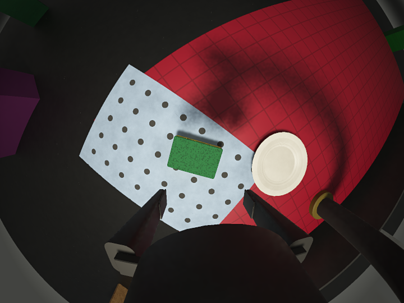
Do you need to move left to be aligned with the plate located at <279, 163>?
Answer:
no
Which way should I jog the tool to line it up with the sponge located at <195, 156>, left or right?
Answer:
left
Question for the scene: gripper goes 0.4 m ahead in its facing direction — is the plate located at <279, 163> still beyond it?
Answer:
no
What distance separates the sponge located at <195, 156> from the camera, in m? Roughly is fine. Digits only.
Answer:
0.31
